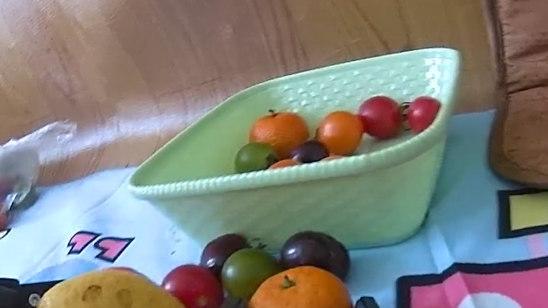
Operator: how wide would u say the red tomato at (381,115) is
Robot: 27 mm
